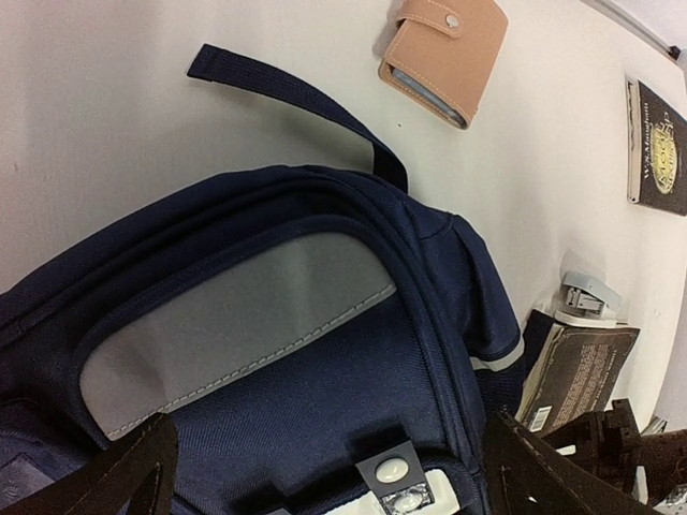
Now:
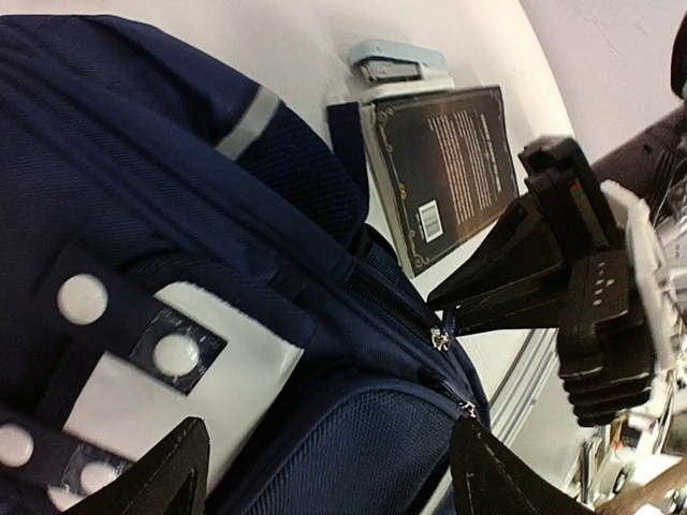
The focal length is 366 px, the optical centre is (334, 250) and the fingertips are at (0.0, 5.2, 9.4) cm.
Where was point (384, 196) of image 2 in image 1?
[526, 394]
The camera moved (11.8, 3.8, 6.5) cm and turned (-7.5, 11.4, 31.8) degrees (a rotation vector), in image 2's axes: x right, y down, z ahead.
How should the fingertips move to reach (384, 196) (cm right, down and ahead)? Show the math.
In image 1: (526, 394)
Lens distortion: too large to triangulate
Depth by eye ≈ 28.8 cm
Right of the camera = (x − centre x) × depth / focal length = (384 − 334) × 28.8 / 366 = 3.9 cm
Down from the camera = (y − centre y) × depth / focal length = (196 − 250) × 28.8 / 366 = -4.2 cm
From the fingertips = (right, down, depth) − fingertips = (3.9, -4.2, 28.8) − (0.0, 5.2, 9.4) = (3.9, -9.4, 19.4) cm
Is that point where the fingertips would close? no
